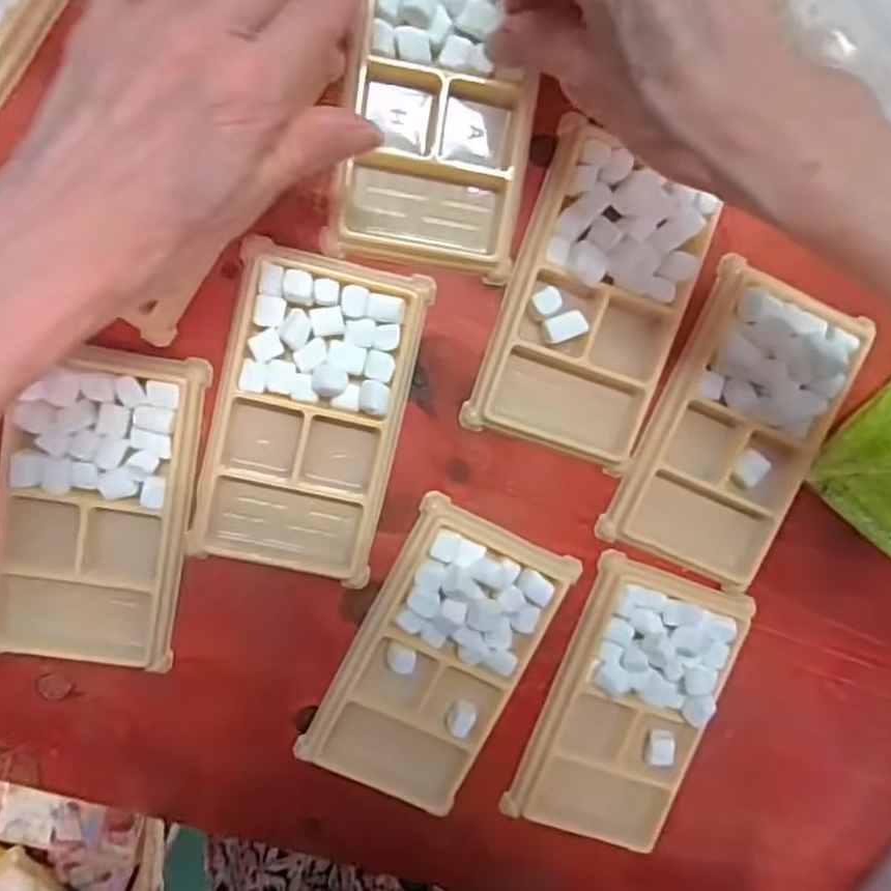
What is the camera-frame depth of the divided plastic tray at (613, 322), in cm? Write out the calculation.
Edge pixels: (616, 139), (510, 437)
True span across the line of sight ~ 13.6 cm
Span in pixels = sqrt((616 - 510)**2 + (437 - 139)**2) = 316 px
Focal length ~ 710 px
Depth = focal length * true span / span in pixels = 710 * 13.6 / 316 = 30.6 cm
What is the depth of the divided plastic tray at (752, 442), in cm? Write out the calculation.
Edge pixels: (799, 290), (670, 562)
True span across the line of sight ~ 13.5 cm
Span in pixels = sqrt((799 - 670)**2 + (562 - 290)**2) = 301 px
Depth = focal length * true span / span in pixels = 710 * 13.5 / 301 = 31.8 cm
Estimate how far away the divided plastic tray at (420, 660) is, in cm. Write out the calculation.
Edge pixels: (505, 529), (371, 788)
True span across the line of sight ~ 13.2 cm
Span in pixels = sqrt((505 - 371)**2 + (788 - 529)**2) = 292 px
Depth = focal length * true span / span in pixels = 710 * 13.2 / 292 = 32.1 cm
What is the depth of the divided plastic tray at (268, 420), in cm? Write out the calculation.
Edge pixels: (341, 260), (279, 567)
True span across the line of sight ~ 13.3 cm
Span in pixels = sqrt((341 - 279)**2 + (567 - 260)**2) = 313 px
Depth = focal length * true span / span in pixels = 710 * 13.3 / 313 = 30.2 cm
